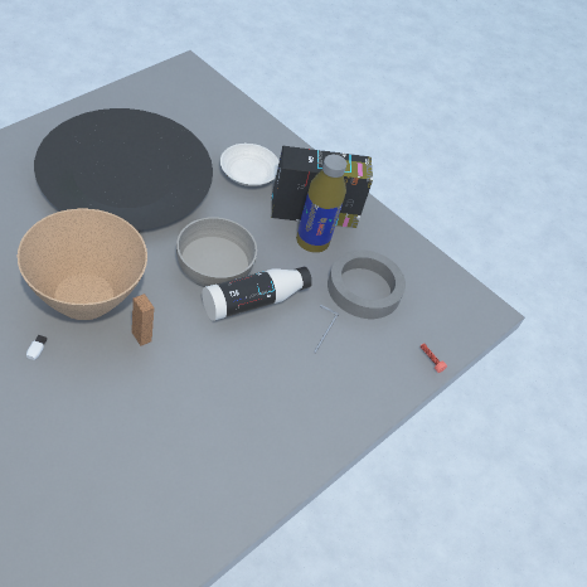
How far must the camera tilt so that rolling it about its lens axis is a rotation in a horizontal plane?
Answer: 41 degrees.
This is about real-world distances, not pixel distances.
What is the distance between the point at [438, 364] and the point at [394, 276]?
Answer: 0.144 metres.
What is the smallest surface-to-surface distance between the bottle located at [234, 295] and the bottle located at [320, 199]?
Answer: 0.057 metres.
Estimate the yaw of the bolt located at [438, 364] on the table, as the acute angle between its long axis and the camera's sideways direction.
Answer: 57 degrees.
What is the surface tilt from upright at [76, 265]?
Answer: 31 degrees.
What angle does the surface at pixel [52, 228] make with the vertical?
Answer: 20 degrees.
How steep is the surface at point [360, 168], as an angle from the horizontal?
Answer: 0 degrees.
